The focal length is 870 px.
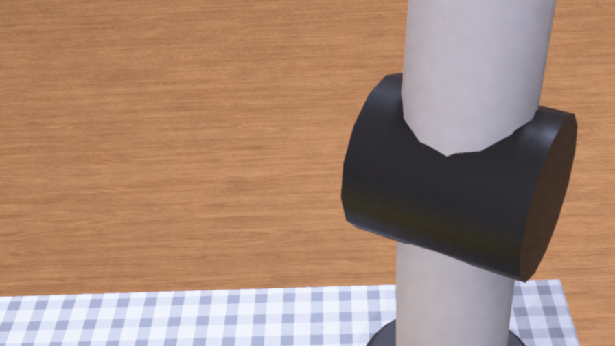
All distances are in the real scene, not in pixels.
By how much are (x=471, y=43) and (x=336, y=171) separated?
164.2cm

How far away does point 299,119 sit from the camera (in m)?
2.15

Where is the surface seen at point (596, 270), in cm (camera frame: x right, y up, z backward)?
(55.9, -18.9, -167.1)

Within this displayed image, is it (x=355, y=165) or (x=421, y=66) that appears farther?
(x=355, y=165)

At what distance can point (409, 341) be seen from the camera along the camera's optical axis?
17.04 inches

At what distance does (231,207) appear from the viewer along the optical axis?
1889 mm

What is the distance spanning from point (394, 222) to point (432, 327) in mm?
68

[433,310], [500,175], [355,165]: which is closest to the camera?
[500,175]

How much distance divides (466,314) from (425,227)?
62mm

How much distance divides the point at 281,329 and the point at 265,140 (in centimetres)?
154.7

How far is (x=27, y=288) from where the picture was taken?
172.6 centimetres

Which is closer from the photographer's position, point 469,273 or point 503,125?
point 503,125

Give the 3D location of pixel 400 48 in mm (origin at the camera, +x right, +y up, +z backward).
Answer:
(257, 345, -2395)

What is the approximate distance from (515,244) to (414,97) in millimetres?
72

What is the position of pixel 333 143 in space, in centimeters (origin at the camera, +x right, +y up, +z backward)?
(6.3, 7.1, -205.8)

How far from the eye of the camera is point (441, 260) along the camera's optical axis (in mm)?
387

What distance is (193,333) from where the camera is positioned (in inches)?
21.70

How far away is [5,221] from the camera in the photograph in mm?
1898

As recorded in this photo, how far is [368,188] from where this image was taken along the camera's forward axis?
37.3 centimetres

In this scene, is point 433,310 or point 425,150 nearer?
point 425,150

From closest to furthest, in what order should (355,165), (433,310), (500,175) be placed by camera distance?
(500,175)
(355,165)
(433,310)

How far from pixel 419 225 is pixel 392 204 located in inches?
0.55

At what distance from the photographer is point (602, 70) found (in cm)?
224.3
